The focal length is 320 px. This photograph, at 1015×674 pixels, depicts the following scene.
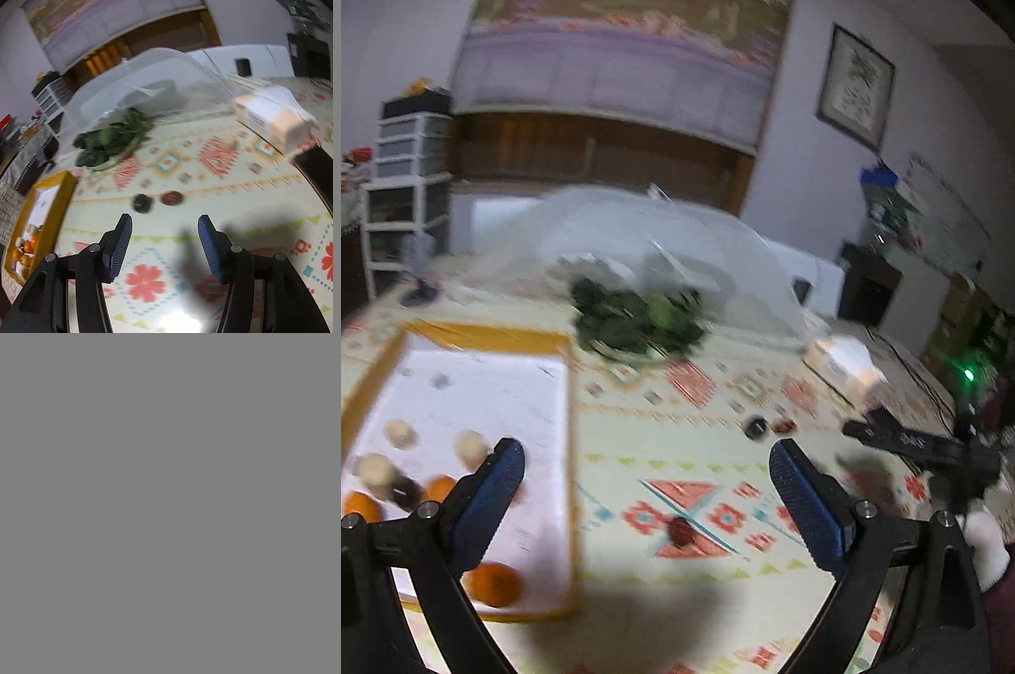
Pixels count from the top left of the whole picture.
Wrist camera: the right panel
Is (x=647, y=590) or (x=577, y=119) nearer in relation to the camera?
(x=647, y=590)

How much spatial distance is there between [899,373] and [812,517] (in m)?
0.843

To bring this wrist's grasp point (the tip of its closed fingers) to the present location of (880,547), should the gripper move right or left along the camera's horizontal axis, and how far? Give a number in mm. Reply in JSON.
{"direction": "right", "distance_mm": 62}

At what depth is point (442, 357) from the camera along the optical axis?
1.056ft

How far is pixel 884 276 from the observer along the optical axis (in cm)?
148.8

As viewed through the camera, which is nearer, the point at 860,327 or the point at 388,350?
the point at 388,350

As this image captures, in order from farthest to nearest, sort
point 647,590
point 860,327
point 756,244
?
point 860,327 → point 756,244 → point 647,590

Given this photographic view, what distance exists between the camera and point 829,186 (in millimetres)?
1466

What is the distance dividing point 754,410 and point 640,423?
6.33 inches

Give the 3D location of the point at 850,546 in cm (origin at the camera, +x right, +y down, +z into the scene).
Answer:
(4.6, 5.2, 6.0)

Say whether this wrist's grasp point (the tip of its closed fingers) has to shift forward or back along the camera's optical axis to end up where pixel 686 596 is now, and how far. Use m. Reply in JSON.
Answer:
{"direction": "forward", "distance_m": 0.058}

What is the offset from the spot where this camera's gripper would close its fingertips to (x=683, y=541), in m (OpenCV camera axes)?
(0.020, 0.123, 0.090)

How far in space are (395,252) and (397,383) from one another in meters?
1.306

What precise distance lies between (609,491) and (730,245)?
50.9cm

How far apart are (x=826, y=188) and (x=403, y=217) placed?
209.3 cm

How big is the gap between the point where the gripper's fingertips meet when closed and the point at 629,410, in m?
0.234

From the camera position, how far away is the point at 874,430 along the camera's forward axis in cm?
24.6

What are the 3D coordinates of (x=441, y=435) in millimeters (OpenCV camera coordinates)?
(-227, 94, 235)

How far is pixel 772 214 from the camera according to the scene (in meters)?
1.520

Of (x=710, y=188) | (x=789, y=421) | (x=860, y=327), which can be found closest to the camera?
(x=789, y=421)

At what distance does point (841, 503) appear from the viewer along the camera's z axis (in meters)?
0.072

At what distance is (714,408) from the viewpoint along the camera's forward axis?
39.8 cm

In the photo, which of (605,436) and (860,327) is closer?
(605,436)

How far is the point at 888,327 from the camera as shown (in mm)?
2044

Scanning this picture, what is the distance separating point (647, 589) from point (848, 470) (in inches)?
11.85

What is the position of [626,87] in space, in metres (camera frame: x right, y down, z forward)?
(-0.194, -1.123, 1.092)

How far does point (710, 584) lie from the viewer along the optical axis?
0.200m
